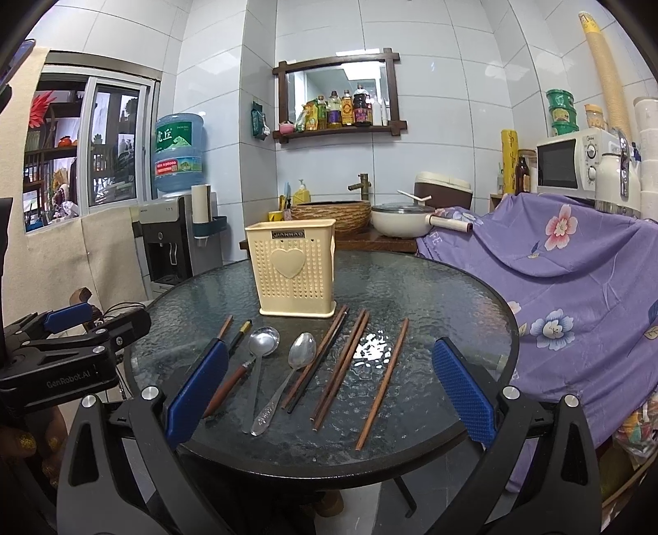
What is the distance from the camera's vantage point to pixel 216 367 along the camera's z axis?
96 millimetres

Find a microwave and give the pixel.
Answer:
(572, 165)

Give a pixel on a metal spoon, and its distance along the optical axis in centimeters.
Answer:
[294, 362], 30.3 centimeters

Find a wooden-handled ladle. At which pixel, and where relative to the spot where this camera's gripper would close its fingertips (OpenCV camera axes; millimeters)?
(259, 350), offset (-95, 78, 194)

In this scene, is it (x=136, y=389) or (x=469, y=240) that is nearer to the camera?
(x=136, y=389)

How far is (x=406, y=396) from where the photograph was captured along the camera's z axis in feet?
0.783

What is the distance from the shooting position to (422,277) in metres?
0.597

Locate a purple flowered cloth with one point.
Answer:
(568, 280)

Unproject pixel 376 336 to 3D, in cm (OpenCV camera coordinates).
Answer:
(7.1, 10.4, 36.0)

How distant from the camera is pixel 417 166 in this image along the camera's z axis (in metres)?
1.287

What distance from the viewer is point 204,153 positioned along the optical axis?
1132 millimetres

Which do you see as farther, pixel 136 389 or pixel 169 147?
pixel 169 147

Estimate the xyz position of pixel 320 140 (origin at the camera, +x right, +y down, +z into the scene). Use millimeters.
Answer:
(-50, -742, 1373)

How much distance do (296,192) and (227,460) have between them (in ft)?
4.621

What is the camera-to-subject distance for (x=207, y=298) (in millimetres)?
524

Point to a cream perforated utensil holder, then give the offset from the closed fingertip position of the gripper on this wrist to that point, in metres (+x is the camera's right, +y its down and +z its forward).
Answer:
(294, 274), offset (-0.056, -0.023, 0.280)

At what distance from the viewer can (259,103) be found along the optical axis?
1.188 metres

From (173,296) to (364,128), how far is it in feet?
3.986

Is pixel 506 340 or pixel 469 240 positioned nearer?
pixel 506 340

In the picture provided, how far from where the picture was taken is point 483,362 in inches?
10.66

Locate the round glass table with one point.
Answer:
[444, 296]

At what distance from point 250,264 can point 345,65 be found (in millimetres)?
1327

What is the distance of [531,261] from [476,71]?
123.9cm
